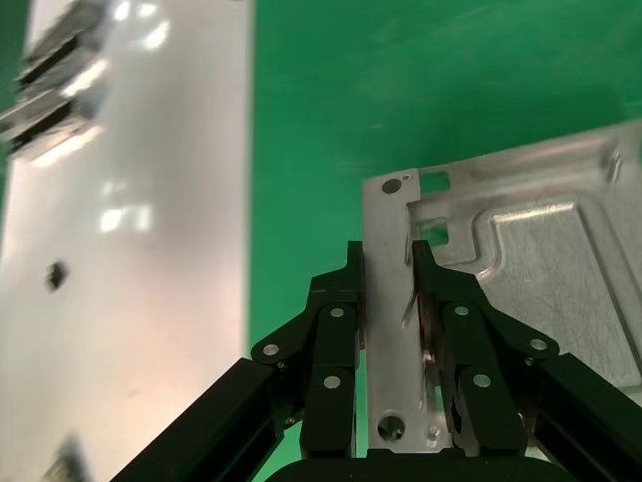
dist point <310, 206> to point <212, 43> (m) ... 0.287
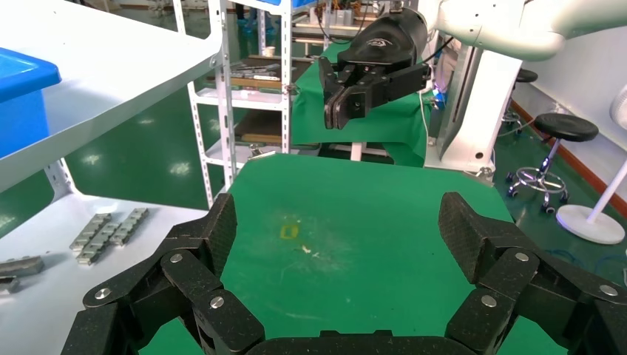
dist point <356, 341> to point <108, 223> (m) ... 0.783
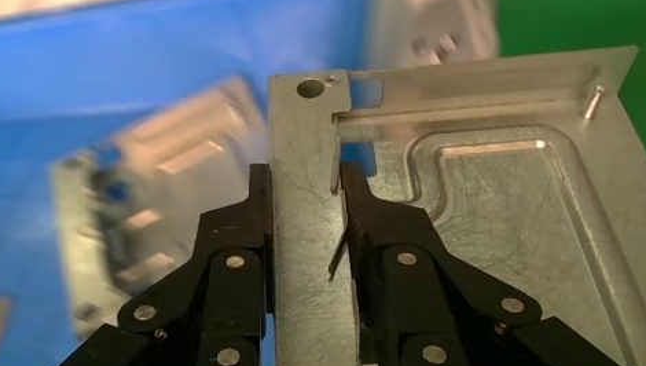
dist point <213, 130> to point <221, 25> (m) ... 0.054
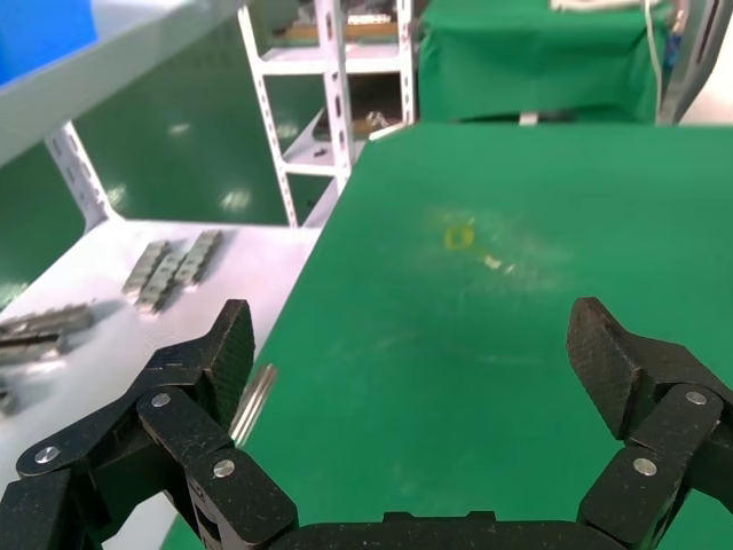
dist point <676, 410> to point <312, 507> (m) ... 0.290
